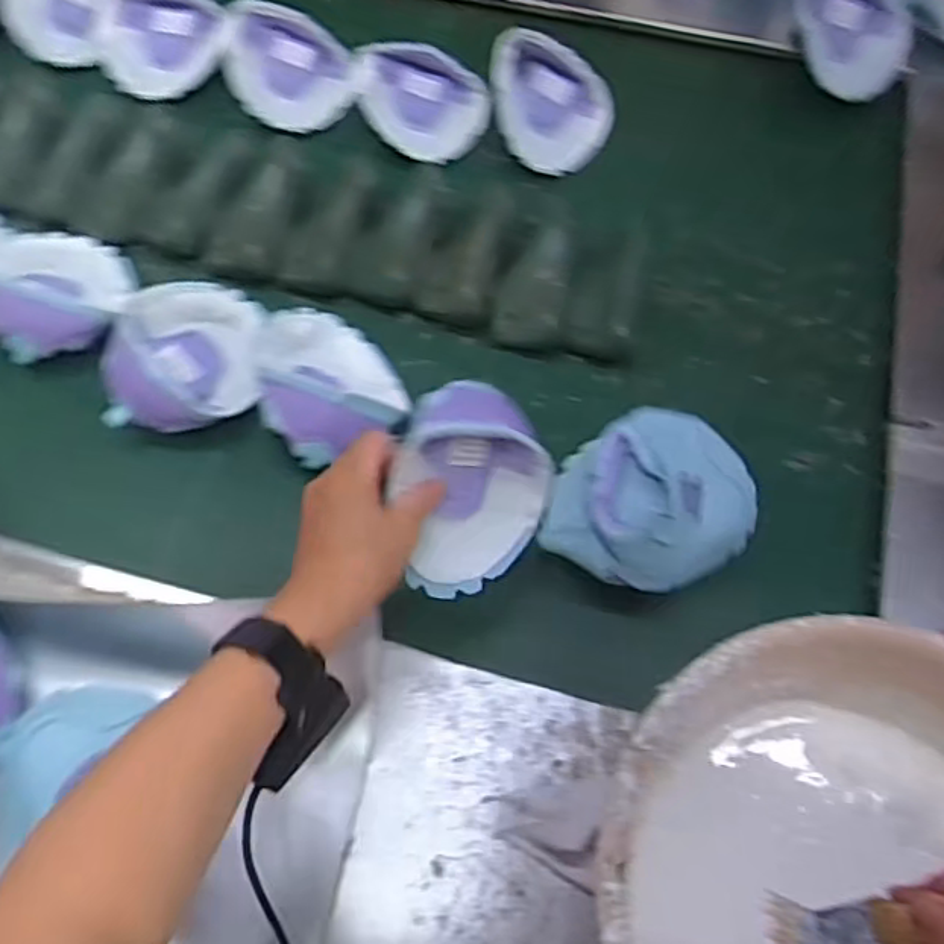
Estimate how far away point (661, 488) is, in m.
0.621
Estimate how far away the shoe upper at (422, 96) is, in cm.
92.3
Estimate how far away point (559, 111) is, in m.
0.876
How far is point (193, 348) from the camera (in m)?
0.726
